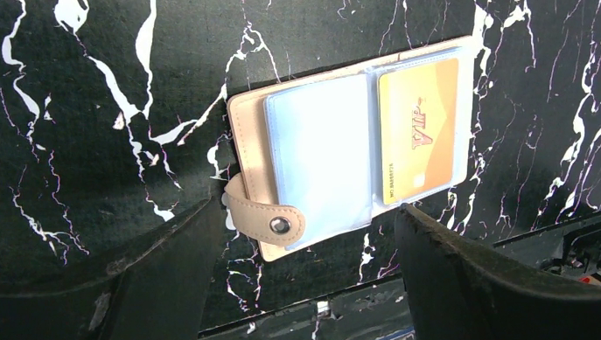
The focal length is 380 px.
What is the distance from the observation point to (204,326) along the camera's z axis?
234 millimetres

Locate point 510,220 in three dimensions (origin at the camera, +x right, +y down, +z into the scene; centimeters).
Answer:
(18.9, 4.5, 33.3)

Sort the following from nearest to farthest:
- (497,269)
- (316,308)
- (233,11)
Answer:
(497,269) → (233,11) → (316,308)

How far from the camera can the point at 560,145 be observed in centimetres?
32.0

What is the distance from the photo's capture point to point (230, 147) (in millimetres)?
194

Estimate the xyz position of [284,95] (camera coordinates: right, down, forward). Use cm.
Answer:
(-0.8, -3.6, 18.3)

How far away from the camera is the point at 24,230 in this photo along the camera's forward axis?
16.9 centimetres

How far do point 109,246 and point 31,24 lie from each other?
0.103 meters

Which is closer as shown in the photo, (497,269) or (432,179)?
(497,269)

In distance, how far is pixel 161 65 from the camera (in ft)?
0.544

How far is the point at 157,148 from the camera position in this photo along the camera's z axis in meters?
0.179

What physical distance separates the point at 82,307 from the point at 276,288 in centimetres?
19.3

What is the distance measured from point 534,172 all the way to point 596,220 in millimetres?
164

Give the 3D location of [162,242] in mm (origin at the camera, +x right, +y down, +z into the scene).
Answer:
(-36, 19, 99)

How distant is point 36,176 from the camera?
0.163 metres

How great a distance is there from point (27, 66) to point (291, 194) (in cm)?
12.8

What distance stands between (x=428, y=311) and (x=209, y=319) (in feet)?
0.539

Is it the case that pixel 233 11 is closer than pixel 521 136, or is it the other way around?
pixel 233 11

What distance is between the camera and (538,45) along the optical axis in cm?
26.0

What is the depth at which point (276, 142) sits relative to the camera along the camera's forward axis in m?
0.190

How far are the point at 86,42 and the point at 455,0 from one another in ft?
0.635

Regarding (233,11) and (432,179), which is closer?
(233,11)

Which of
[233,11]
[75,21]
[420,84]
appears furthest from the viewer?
[420,84]
